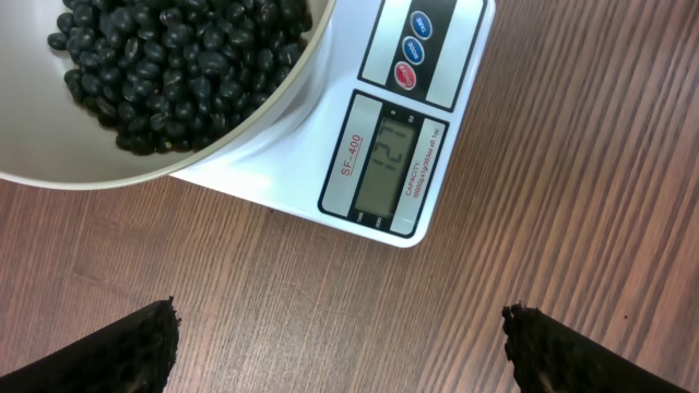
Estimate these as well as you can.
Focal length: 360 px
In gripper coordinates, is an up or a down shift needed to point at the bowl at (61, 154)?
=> up
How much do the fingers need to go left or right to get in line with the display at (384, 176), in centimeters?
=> right by 1.9
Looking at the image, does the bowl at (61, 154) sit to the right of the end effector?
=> no
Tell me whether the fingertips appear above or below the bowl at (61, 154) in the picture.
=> below
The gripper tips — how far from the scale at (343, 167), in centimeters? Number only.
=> 10.6
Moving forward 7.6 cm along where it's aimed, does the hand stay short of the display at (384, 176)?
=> yes
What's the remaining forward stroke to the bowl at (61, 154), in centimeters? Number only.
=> 6.2
